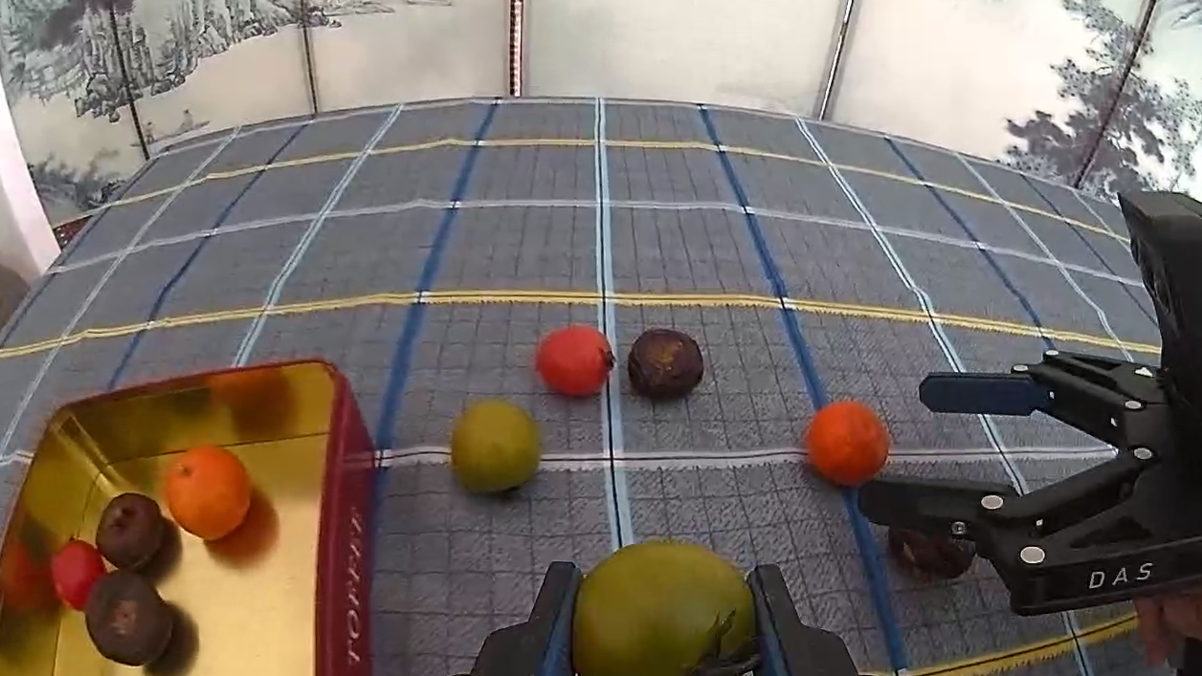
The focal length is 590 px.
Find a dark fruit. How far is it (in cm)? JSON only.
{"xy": [666, 363], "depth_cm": 26.7}
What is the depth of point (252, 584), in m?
0.19
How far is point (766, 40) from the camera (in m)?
0.75
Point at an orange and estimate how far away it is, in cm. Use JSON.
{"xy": [209, 489], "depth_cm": 18.4}
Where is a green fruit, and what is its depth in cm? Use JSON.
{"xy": [660, 605], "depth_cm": 9.9}
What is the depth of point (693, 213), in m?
0.39
